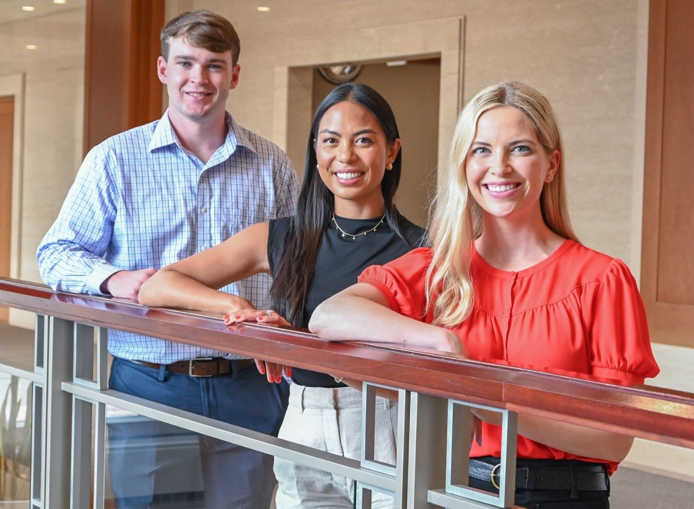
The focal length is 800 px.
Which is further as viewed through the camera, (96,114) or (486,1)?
(96,114)

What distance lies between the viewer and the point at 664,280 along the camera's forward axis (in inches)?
174

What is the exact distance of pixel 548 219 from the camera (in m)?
1.64

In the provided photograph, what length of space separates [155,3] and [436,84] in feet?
8.61

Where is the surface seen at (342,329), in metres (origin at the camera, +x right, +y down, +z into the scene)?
(-0.01, 0.13, 1.40)

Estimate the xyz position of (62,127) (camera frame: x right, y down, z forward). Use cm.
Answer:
(-247, -110, 693)

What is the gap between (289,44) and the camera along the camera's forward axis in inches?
238

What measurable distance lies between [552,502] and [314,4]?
16.9 feet

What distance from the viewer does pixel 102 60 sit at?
6.31 metres

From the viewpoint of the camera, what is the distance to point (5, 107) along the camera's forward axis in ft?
24.1

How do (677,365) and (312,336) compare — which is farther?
(677,365)

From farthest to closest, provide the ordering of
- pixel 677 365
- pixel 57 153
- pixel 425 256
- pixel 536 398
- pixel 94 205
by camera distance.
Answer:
pixel 57 153 > pixel 677 365 > pixel 94 205 > pixel 425 256 > pixel 536 398

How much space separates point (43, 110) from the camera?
23.3 ft

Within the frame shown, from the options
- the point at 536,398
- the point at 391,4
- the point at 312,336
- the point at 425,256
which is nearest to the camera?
the point at 536,398

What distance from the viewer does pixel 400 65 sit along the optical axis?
7.39 metres

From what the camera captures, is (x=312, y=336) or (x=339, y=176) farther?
(x=339, y=176)

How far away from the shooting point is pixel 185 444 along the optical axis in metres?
1.49

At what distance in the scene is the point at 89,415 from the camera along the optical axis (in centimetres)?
173

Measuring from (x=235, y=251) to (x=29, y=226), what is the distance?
229 inches

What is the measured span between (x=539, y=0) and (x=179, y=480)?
414 cm

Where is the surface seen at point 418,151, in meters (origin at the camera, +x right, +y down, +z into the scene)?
(0.64, -0.93, 7.21)

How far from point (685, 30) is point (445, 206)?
126 inches

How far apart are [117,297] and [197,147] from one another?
69 centimetres
